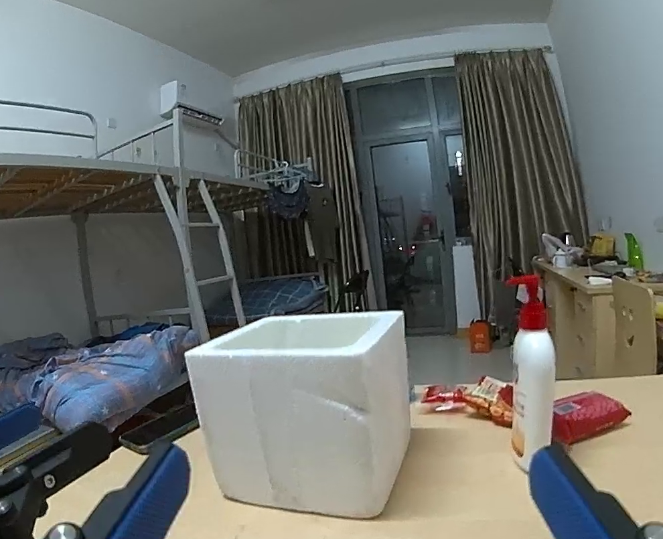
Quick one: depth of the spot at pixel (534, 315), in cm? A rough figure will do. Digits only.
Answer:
35
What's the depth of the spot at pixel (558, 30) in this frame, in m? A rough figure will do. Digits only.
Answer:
2.84
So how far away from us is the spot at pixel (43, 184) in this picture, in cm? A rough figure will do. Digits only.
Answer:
159
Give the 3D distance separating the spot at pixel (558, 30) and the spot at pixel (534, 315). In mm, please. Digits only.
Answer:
3830
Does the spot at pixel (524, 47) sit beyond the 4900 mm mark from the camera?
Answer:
no
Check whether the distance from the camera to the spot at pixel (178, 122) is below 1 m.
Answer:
no
